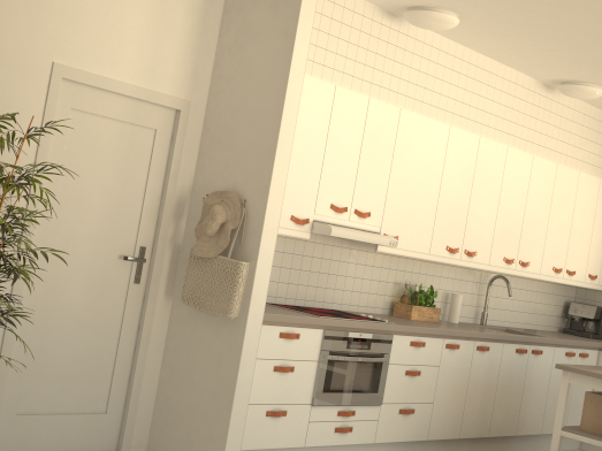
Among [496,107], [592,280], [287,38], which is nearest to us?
[287,38]

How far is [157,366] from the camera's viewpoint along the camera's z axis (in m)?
5.84

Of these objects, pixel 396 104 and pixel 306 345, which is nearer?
pixel 306 345

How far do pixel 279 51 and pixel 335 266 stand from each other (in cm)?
188

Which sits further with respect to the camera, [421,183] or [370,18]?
[421,183]

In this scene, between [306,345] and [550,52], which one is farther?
[550,52]

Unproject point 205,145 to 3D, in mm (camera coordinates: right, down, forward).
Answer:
(-551, -461, 5847)

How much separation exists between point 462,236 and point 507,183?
26.9 inches

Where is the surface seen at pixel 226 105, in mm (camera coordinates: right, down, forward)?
(-426, -685, 5776)

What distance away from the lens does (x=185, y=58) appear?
573 cm

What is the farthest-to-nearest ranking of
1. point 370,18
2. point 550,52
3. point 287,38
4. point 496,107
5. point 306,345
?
point 496,107 > point 550,52 > point 370,18 > point 306,345 > point 287,38

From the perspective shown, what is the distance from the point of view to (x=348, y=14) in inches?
245

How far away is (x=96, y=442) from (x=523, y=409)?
3.66m

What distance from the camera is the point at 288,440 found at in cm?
592

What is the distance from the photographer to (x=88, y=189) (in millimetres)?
5371

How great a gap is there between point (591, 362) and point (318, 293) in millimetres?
3067

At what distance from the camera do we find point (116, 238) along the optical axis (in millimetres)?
5557

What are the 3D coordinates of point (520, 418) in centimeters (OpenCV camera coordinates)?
(167, 147, 794)

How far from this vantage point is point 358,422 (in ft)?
21.0

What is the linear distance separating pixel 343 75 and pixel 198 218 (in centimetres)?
130

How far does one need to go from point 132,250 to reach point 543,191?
391cm

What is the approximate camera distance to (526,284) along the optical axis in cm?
891

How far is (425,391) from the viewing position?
22.7ft
